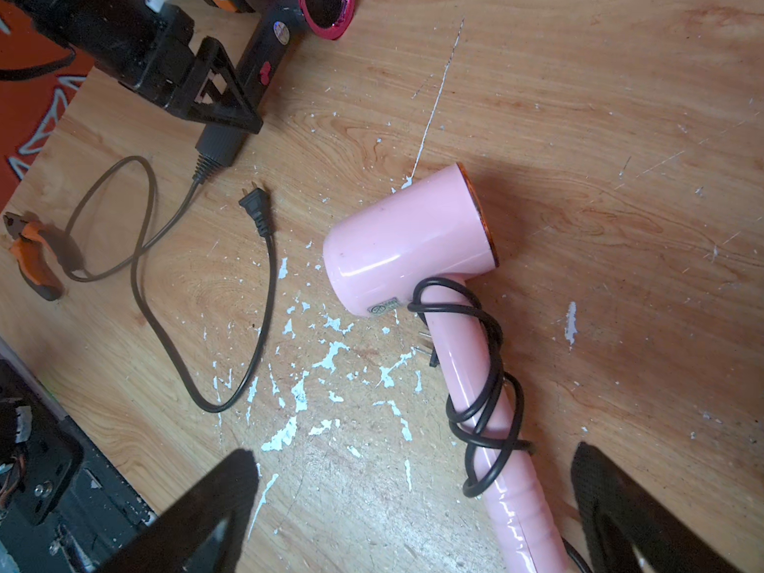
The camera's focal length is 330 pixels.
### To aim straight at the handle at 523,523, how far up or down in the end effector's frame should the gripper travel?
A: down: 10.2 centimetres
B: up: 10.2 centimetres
A: down: 10.2 centimetres

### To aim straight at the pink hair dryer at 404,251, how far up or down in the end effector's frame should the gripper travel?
Up: 0.5 centimetres.

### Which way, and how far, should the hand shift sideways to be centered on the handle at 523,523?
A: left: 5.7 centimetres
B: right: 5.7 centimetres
B: right: 5.7 centimetres

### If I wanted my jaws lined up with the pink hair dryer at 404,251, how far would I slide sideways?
Left: 0.9 centimetres.

